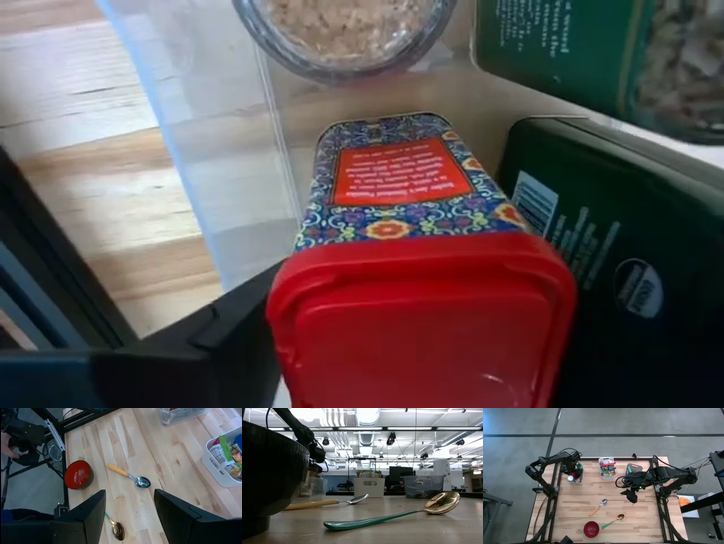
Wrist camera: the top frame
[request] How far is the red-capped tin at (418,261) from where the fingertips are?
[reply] Looks like 54 mm.
